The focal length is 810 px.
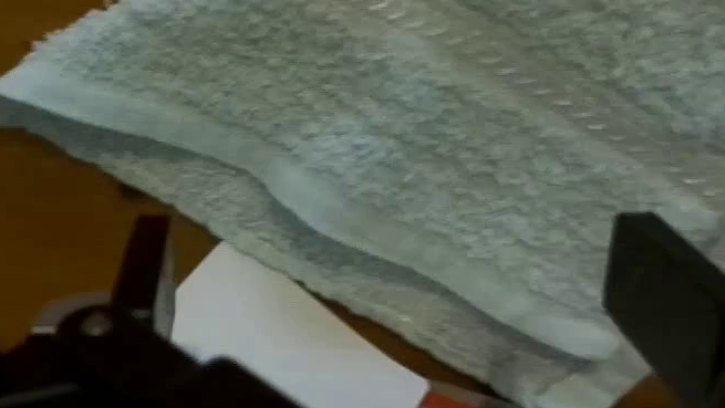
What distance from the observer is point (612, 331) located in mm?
255

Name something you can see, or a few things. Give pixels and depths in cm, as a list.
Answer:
- white paper (280,338): 25.9 cm

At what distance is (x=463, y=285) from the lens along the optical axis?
255mm

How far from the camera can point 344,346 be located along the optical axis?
262mm

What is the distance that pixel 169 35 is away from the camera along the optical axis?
0.23 metres

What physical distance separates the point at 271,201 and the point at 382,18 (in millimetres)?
67

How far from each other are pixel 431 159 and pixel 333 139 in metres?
0.03

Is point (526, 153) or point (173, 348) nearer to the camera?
point (173, 348)

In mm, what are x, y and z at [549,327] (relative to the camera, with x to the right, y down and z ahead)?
(54, 36, 255)

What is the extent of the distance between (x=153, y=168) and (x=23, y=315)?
0.295ft

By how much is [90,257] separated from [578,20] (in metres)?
0.18

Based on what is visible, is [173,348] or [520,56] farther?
[520,56]

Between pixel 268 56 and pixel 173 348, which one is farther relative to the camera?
pixel 268 56

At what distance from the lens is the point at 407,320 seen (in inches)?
10.32

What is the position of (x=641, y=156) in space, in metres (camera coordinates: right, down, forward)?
(0.074, -0.013, 0.232)

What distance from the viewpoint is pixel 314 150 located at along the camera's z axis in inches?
9.75

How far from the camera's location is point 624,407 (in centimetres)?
27.2

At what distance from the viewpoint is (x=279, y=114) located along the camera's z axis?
0.793 feet
